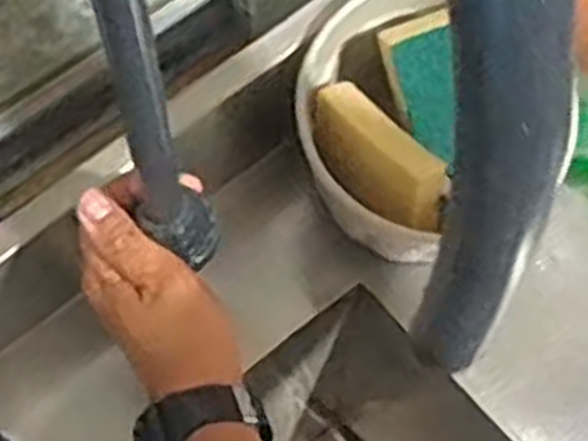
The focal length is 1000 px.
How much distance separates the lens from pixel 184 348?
1.686 feet

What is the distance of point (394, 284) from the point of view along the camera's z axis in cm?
67.9

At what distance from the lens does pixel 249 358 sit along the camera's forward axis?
69.6 cm

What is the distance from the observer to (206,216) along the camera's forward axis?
545 mm

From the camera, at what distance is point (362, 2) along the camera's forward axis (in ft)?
2.13

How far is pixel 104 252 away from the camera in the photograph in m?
0.52

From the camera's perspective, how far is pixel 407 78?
649 millimetres

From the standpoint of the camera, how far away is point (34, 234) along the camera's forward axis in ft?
1.91
